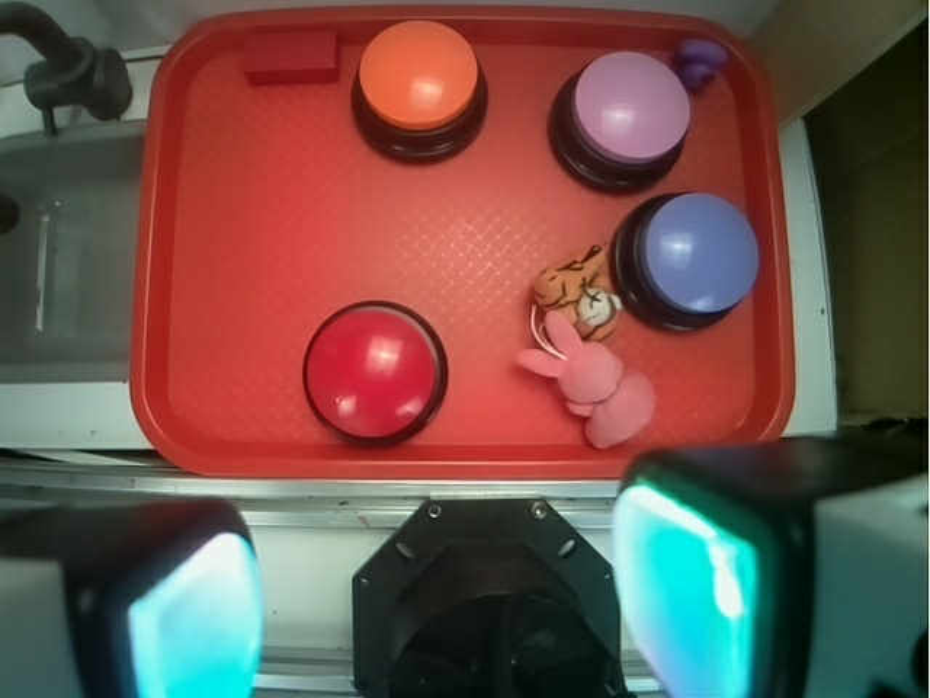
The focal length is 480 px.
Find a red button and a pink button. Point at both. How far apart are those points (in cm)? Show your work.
Red button: pixel (374, 372), depth ≈ 26.1 cm
Pink button: pixel (628, 109), depth ≈ 27.3 cm
Gap in the image plane ≈ 21.2 cm
Depth gap = 27.3 − 26.1 = 1.2 cm
Distance = √(gap in the image plane² + depth gap²) = √(21.2² + 1.2²) = 21.2 cm
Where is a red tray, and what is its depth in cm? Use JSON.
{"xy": [231, 246], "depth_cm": 29.9}
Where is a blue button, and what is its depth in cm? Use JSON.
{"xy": [695, 255], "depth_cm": 26.8}
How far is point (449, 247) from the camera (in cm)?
30.0
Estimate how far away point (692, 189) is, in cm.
30.4
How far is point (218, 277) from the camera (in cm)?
29.8
